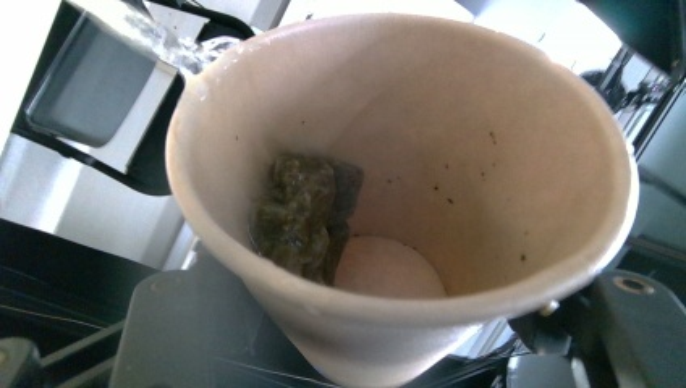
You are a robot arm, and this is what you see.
**How far does pixel column 243, row 31 lie from the point of view of this shot?**
79.9 centimeters

**Quick one: depth of pixel column 131, row 219?**
153.0 centimeters

**How far is it from pixel column 243, row 31 over to pixel column 131, row 219?**
111.8 centimeters

